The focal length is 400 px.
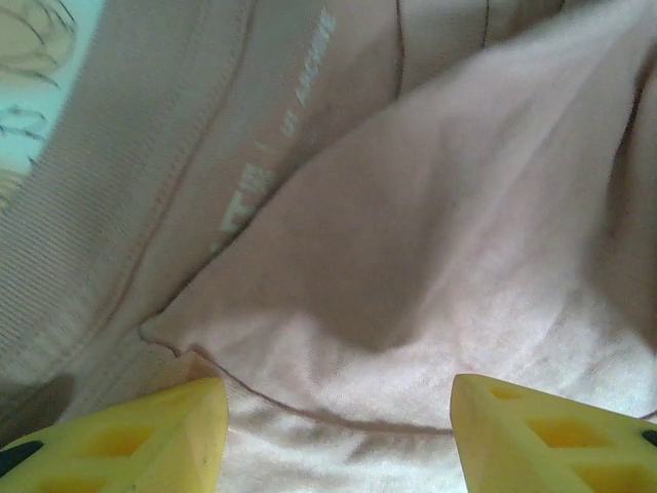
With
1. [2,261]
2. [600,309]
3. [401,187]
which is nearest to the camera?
[2,261]

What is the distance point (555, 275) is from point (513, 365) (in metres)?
0.033

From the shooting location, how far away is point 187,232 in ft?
0.307

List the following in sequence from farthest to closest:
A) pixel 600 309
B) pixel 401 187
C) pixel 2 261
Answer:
pixel 600 309 → pixel 401 187 → pixel 2 261

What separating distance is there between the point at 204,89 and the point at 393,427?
108mm

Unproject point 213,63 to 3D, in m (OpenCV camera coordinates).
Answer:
(-0.026, -0.041, 0.088)

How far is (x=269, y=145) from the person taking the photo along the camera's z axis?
9.5cm

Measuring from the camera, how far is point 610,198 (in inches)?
5.19

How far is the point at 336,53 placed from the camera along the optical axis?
9.6 cm

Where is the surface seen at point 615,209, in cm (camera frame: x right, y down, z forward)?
(9.6, -1.3, 13.3)

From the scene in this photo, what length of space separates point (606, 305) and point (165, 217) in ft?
0.484

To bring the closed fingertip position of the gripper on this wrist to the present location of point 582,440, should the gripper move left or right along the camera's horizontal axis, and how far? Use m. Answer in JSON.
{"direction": "right", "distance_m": 0.041}

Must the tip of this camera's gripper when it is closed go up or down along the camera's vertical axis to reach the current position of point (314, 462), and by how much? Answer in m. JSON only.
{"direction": "down", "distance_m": 0.029}

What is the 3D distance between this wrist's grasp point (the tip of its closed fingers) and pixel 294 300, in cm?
2.6

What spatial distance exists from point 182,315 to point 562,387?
13.2cm

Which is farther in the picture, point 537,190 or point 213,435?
point 537,190

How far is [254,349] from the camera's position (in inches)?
4.10

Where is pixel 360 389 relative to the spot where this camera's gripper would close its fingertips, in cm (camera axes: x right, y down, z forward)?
(0.7, 0.7, 2.3)

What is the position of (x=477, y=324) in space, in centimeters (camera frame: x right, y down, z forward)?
(4.6, 2.4, 12.5)

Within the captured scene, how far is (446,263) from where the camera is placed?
0.384 ft

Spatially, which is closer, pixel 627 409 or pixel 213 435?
pixel 213 435

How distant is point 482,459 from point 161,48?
106 mm

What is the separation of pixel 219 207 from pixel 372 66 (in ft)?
0.169

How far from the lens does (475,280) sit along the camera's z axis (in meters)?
0.122

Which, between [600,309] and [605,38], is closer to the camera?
[605,38]

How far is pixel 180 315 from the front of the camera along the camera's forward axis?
0.097m

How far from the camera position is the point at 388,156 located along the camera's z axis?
105mm
